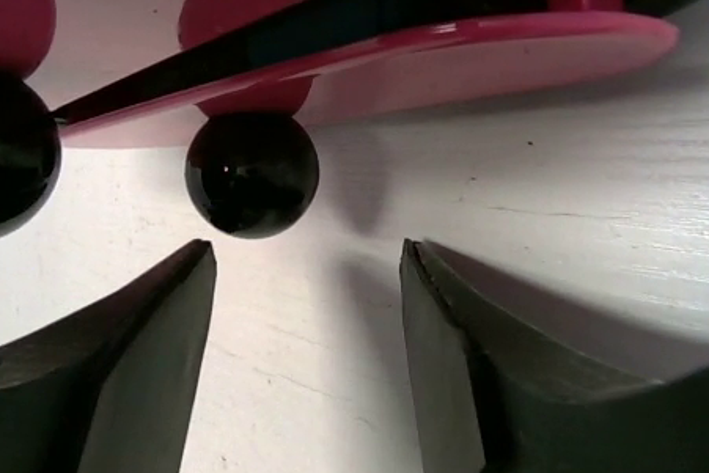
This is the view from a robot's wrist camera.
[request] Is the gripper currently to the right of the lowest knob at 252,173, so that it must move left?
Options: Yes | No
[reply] Yes
